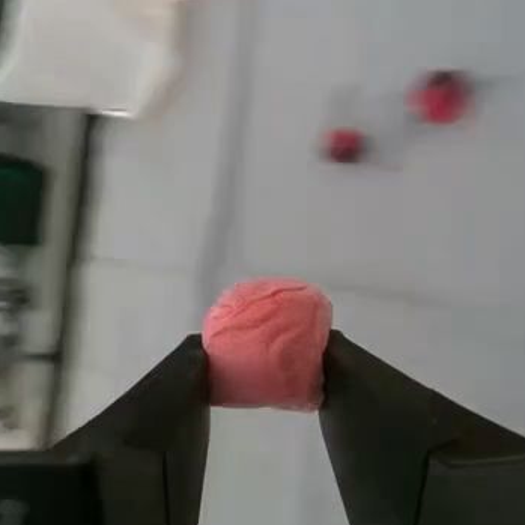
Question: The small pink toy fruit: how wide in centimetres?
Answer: around 2.5 cm

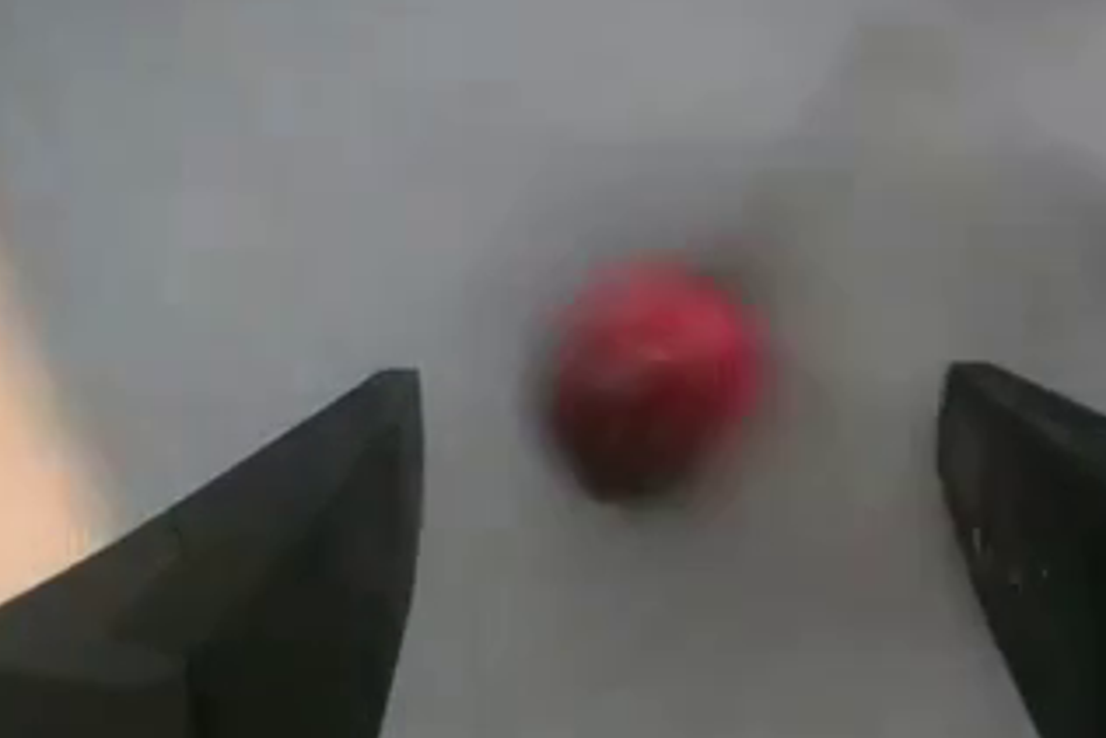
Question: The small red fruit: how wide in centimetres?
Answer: around 2.5 cm

